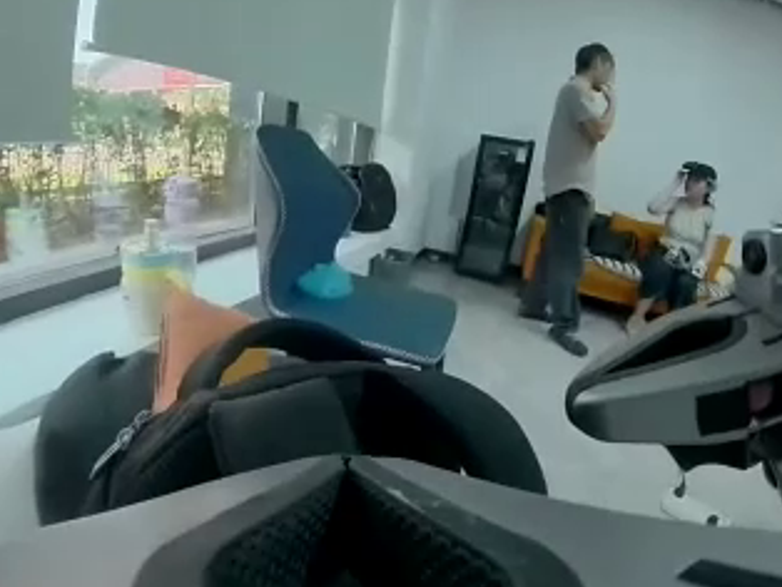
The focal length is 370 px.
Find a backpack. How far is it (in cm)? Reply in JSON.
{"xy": [377, 195], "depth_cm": 195.3}
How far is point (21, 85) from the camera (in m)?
0.492
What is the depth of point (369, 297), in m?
0.959
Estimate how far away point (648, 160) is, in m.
2.396
